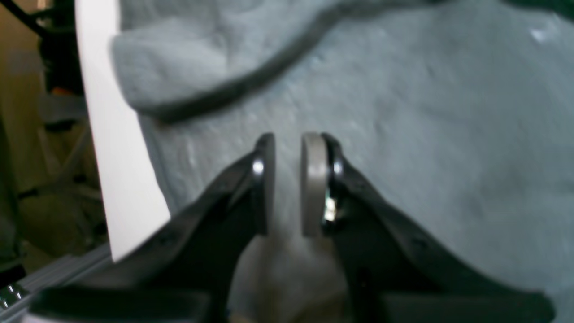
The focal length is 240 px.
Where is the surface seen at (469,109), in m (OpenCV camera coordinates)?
(0.107, -0.033, 0.145)

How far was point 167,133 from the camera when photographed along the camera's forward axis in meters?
0.18

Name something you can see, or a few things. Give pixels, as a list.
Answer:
- fabric [426, 112]
- folded hem [179, 72]

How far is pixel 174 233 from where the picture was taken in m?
0.06

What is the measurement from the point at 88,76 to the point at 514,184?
0.32 m

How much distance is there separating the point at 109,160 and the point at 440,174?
264 millimetres

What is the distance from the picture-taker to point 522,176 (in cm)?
13.7

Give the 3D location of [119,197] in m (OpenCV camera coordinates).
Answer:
(-0.160, 0.031, 0.224)

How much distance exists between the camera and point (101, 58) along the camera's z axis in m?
0.20

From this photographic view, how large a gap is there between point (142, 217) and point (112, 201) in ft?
0.11

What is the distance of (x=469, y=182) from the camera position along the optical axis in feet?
0.47

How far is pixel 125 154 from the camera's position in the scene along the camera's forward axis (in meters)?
0.21

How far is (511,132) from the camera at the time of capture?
0.458 ft

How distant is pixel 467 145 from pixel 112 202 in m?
0.29

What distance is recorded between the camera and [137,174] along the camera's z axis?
0.21 meters

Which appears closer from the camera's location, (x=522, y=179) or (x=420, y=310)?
(x=420, y=310)
